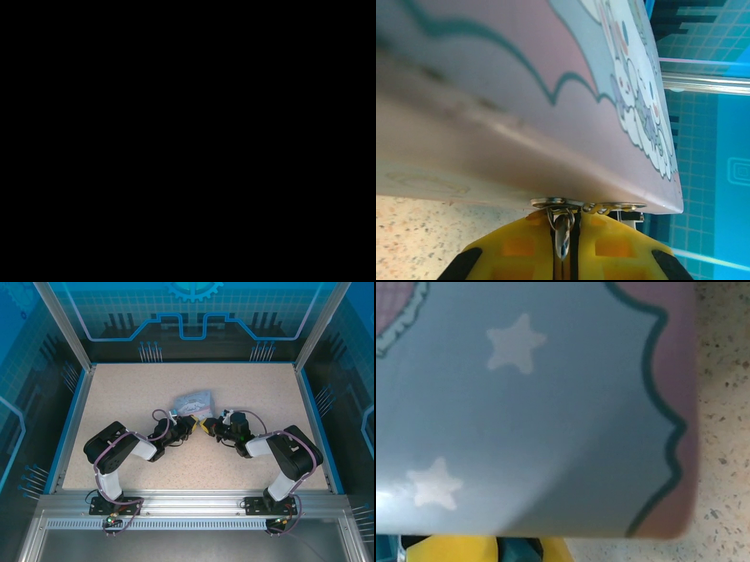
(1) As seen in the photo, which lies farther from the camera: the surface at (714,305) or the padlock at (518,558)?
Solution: the surface at (714,305)
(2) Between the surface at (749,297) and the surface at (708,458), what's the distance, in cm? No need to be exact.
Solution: approximately 7 cm
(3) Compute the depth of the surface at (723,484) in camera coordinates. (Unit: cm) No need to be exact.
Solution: approximately 16 cm
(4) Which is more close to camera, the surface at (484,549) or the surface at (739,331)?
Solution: the surface at (484,549)
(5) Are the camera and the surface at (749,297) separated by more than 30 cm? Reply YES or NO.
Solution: NO
